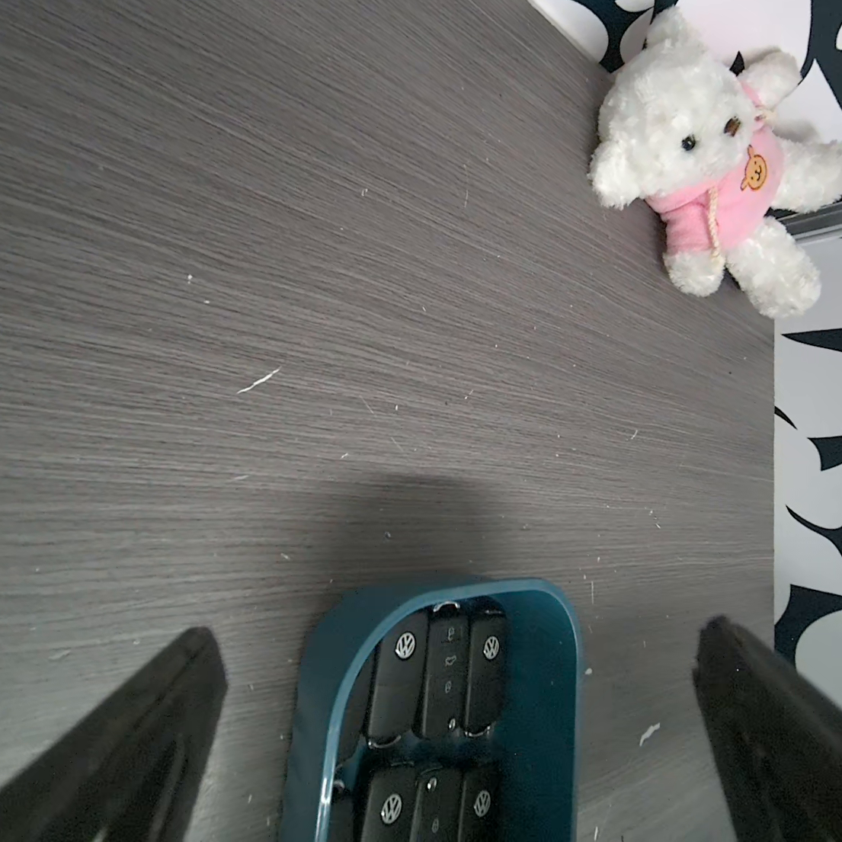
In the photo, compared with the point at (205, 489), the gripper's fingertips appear lower.
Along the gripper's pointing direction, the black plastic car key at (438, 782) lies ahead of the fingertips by 10 centimetres.
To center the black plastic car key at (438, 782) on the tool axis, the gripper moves 1 centimetre left and 24 centimetres down.
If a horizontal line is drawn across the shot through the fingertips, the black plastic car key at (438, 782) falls below it.
